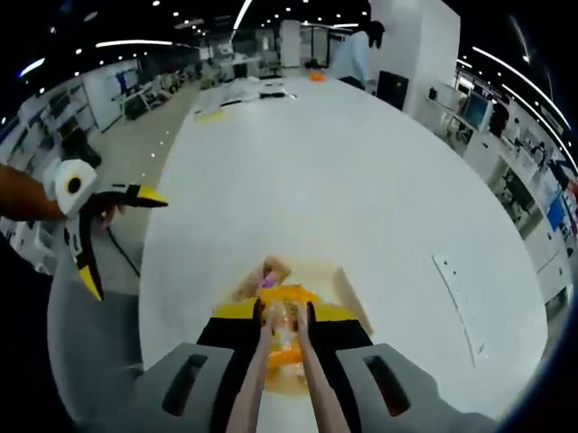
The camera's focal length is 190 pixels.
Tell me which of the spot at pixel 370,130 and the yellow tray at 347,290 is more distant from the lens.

the spot at pixel 370,130

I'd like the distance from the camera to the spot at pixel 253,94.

932 mm

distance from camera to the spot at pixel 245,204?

399 mm

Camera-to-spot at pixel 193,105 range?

945 mm

